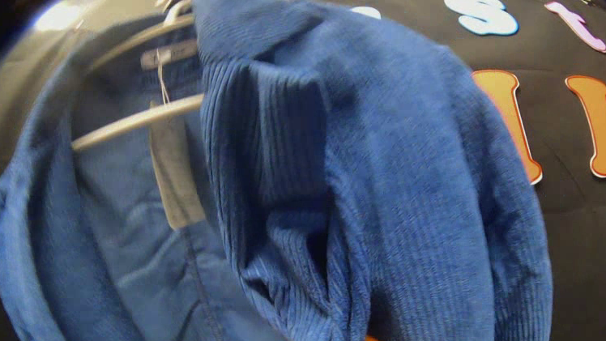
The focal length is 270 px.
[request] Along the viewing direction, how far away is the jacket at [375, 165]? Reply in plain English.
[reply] The depth is 10.9 cm.
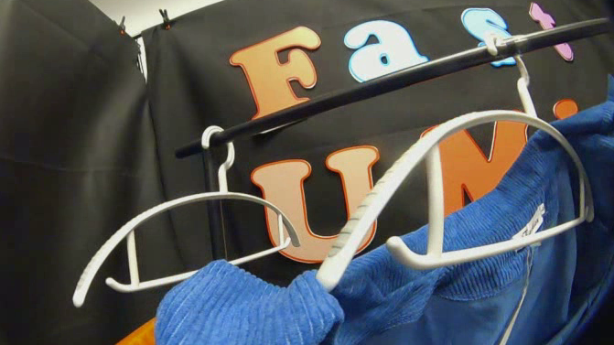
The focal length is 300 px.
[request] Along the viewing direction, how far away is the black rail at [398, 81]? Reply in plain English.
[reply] The depth is 25.1 cm.
